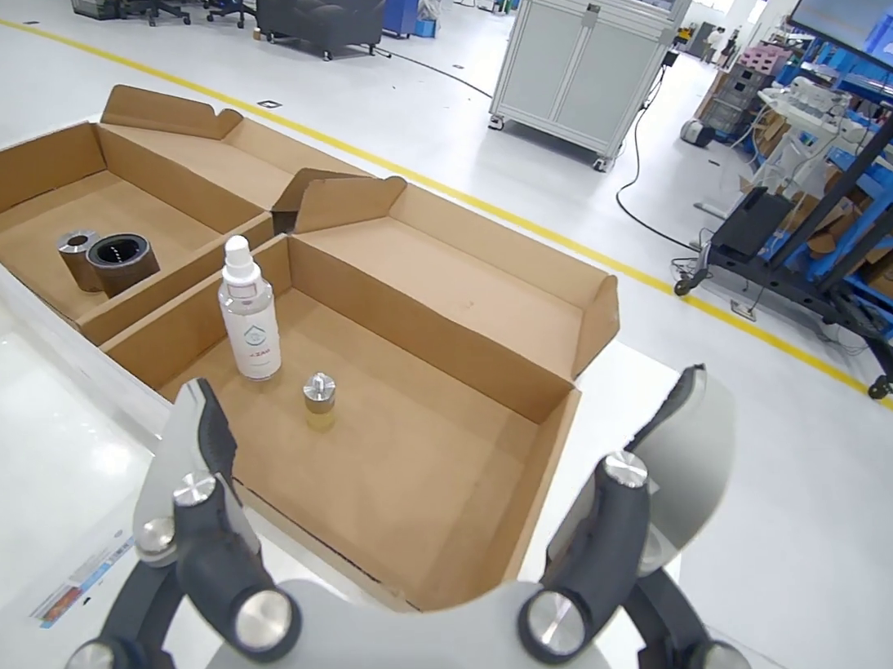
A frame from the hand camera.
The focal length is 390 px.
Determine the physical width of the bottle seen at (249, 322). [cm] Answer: About 3.9 cm across.
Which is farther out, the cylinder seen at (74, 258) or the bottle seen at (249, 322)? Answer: The cylinder is farther.
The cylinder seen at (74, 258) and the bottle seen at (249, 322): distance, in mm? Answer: About 216 mm apart.
